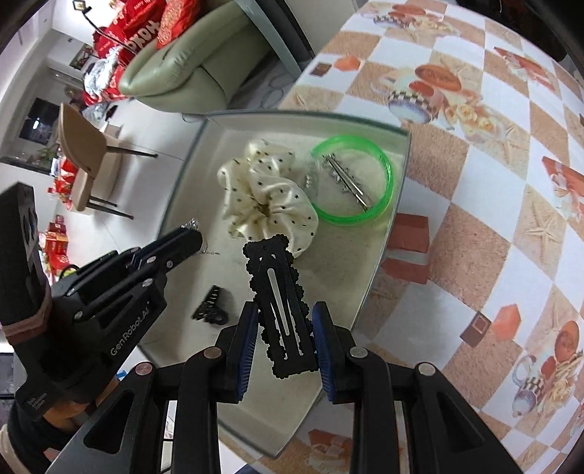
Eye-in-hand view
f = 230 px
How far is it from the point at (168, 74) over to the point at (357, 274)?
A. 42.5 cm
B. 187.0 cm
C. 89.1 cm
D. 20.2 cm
C. 89.1 cm
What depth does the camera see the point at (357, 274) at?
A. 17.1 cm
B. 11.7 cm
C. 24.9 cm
A. 17.1 cm
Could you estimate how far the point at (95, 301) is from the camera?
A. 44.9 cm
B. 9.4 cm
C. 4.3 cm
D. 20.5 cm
B. 9.4 cm
